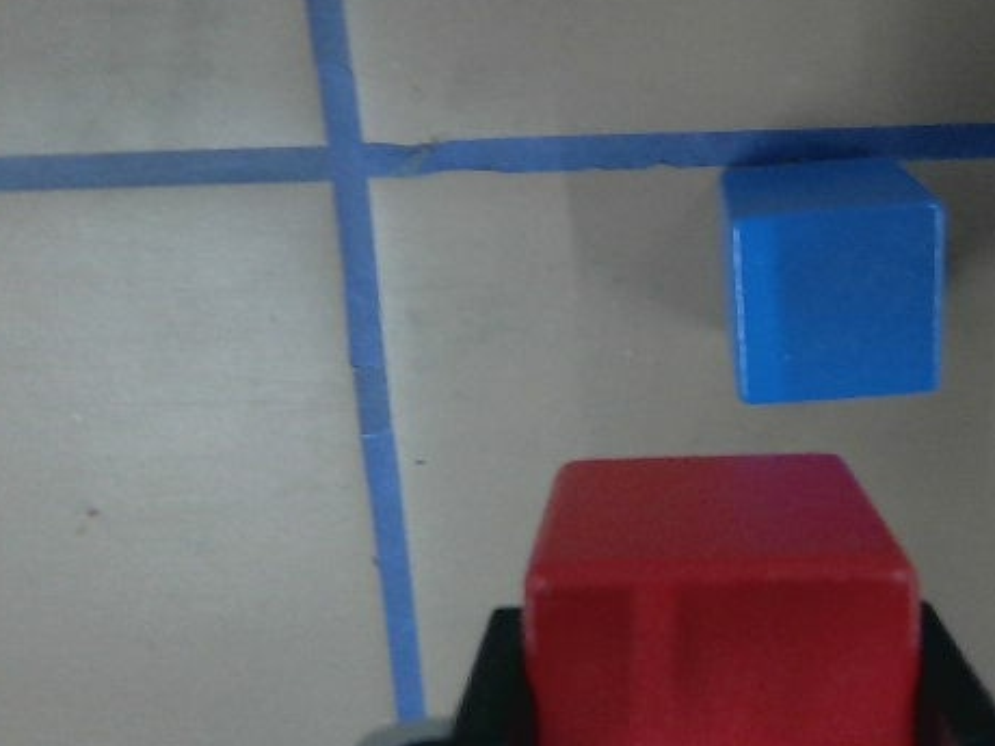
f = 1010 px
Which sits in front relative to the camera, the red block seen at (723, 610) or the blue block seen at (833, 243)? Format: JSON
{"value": "red block"}
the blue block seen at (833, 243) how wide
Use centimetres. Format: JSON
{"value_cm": 5.0}
